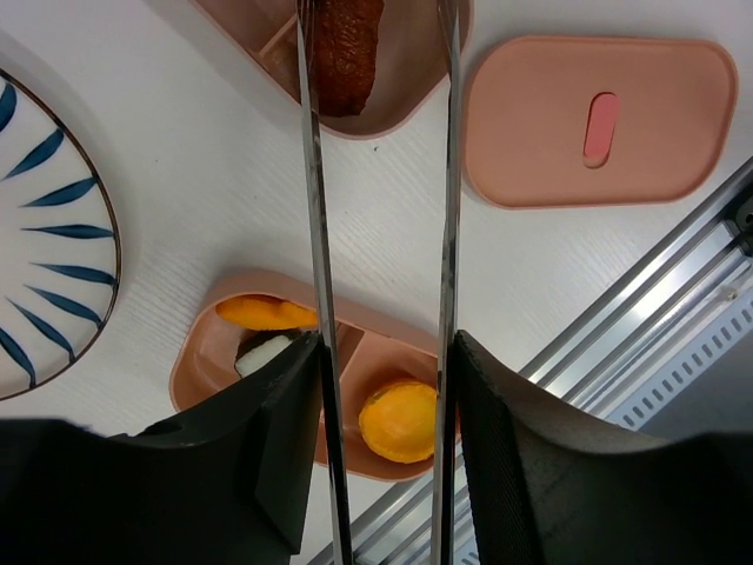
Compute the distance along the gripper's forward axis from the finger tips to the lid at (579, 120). Around 18 cm forward.
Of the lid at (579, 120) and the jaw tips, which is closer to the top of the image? The lid at (579, 120) is nearer the top of the image than the jaw tips.
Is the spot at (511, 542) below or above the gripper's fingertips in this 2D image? In the 2D image, the spot at (511, 542) is below the gripper's fingertips.
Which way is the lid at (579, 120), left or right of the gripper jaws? Going by the photo, right.
